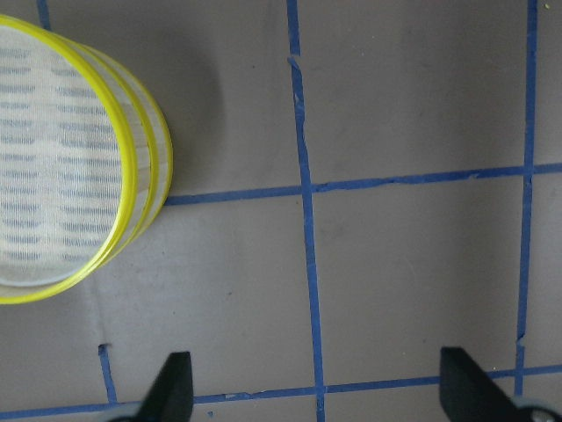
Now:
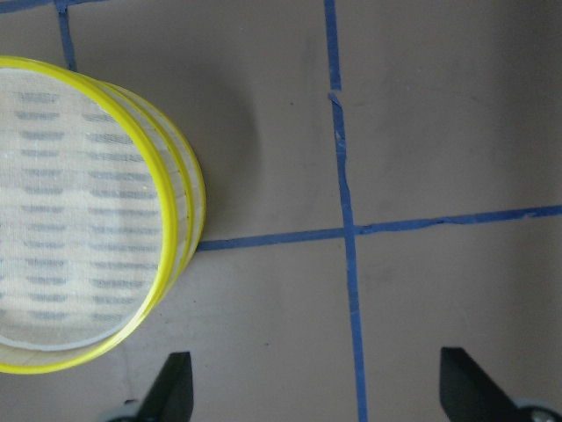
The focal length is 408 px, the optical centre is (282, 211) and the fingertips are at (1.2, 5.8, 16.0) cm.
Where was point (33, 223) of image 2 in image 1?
[8, 170]
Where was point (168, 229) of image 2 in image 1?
[127, 175]
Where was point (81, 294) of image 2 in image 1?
[52, 236]
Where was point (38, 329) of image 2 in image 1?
[13, 268]
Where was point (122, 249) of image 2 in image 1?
[89, 195]
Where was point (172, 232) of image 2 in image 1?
[131, 179]
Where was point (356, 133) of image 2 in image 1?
[314, 95]
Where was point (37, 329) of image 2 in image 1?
[13, 267]
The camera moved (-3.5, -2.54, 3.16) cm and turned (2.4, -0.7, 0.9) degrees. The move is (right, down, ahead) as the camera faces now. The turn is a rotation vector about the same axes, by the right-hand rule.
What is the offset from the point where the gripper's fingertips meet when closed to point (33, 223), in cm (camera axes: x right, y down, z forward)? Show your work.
Same point in image 1: (8, 170)
Lens distortion: small
With the camera's turn undone = (8, 170) rotated by (-2.4, 0.7, -0.9) degrees = (16, 192)
Shift in y = 192 - 223 = -31 px
Pixels from centre = 192 - 211 = -19 px
Depth = (focal length * move down - pixels from centre * move ahead) / shift = (408 * (-2.54) - (-19) * 3.16) / (-31) = (-1036.32 - (-60.04)) / (-31) = -976.28 / (-31) = 31.5 cm
Right of the camera = (x - centre x) * depth / focal length = (33 - 282) * 31.5 / 408 = -19.2 cm
Down from the camera = (y - centre y) * depth / focal length = (223 - 211) * 31.5 / 408 = 0.9 cm
Offset = (right, down, depth) - fingertips = (-19.2, 0.9, 31.5) - (1.2, 5.8, 16.0) = (-20.4, -4.9, 15.5) cm
Between the fingers? no
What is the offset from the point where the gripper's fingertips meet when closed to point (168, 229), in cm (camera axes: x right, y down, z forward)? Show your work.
Same point in image 1: (127, 175)
Lens distortion: small
With the camera's turn undone = (127, 175) rotated by (-2.4, 0.7, -0.9) degrees = (133, 195)
Shift in x = 133 - 168 = -35 px
Pixels from centre = 133 - 282 = -149 px
Depth = (focal length * move right - pixels from centre * move ahead) / shift = (408 * (-3.5) - (-149) * 3.16) / (-35) = (-1428 - (-470.84)) / (-35) = -957.16 / (-35) = 27.3 cm
Right of the camera = (x - centre x) * depth / focal length = (168 - 282) * 27.3 / 408 = -7.6 cm
Down from the camera = (y - centre y) * depth / focal length = (229 - 211) * 27.3 / 408 = 1.2 cm
Offset = (right, down, depth) - fingertips = (-7.6, 1.2, 27.3) - (1.2, 5.8, 16.0) = (-8.8, -4.6, 11.3) cm
Between the fingers? no
